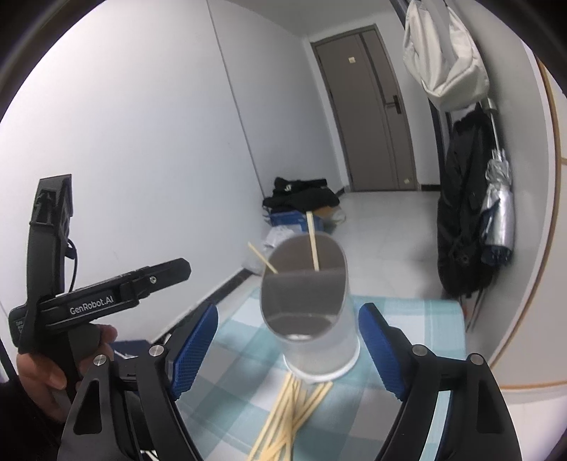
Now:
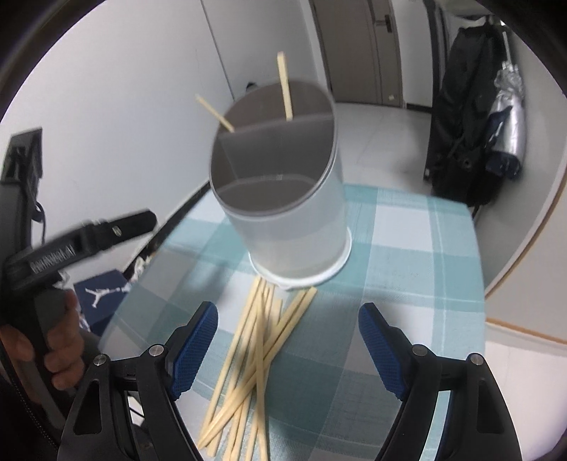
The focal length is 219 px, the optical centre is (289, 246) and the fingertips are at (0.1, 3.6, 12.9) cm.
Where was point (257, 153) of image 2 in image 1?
[294, 292]
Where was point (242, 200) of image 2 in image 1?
[284, 328]
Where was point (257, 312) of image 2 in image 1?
[289, 398]
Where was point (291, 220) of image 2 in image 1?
[316, 344]
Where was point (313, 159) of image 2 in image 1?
[332, 302]
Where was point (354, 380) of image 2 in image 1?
[358, 444]
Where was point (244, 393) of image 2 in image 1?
[276, 450]
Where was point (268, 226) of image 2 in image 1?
[301, 347]
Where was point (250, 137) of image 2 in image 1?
[290, 280]
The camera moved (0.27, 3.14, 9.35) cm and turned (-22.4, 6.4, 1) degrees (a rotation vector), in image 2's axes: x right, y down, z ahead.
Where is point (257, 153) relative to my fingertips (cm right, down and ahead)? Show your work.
In image 1: (294, 292)
Lens distortion: too large to triangulate
Depth ≈ 18.1 cm
Right of the camera ≈ -2.8 cm
Down from the camera ≈ -8.2 cm
Offset = (right, down, depth) - fingertips = (-2.8, -8.2, 18.1) - (0.1, 3.6, 12.9) = (-2.9, -11.8, 5.2) cm
Between the fingers? no
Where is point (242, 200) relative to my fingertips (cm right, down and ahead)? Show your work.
In image 1: (284, 328)
Lens distortion: too large to triangulate
Depth ≈ 16.8 cm
Right of the camera = (x - centre x) * depth / focal length = (242 - 289) * 16.8 / 219 = -3.6 cm
Down from the camera = (y - centre y) * depth / focal length = (200 - 246) * 16.8 / 219 = -3.5 cm
Offset = (right, down, depth) - fingertips = (-3.6, -3.5, 16.8) - (0.1, 3.6, 12.9) = (-3.7, -7.1, 3.9) cm
Between the fingers? no
